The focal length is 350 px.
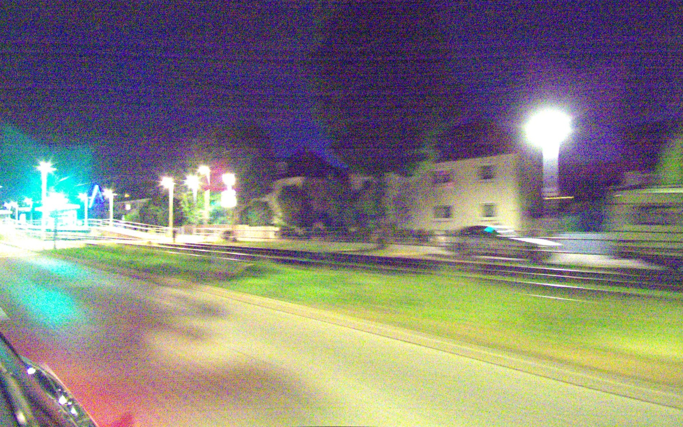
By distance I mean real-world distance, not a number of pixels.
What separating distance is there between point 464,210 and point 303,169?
19819mm

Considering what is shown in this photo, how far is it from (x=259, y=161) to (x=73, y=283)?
2742 centimetres

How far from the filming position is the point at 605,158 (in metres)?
75.8

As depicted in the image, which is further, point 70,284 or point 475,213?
point 475,213

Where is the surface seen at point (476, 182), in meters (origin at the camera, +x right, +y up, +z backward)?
(11.07, 2.27, -28.09)

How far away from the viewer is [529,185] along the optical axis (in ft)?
99.6

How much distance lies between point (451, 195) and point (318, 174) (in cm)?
1854

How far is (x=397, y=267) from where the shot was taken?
1219 centimetres

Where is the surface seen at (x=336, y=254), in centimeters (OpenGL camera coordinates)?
(2, -186, -1602)

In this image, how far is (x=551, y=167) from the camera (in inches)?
708

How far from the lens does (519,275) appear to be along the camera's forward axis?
31.1ft

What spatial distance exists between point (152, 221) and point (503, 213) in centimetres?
4130

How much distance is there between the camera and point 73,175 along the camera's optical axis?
76.6ft

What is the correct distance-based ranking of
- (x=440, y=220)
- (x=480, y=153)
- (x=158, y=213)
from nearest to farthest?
(x=480, y=153)
(x=440, y=220)
(x=158, y=213)

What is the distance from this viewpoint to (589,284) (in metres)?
8.07

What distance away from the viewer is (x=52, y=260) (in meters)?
14.0

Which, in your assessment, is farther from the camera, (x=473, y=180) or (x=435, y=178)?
(x=435, y=178)

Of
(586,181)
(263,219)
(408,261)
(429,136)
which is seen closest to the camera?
(408,261)

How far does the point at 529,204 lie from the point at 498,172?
4866 millimetres

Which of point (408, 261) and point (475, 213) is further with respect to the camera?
point (475, 213)

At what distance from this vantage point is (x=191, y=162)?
36.5 m

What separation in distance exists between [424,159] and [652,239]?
8634 mm

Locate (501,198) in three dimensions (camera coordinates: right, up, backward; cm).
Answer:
(1249, 100, -2687)
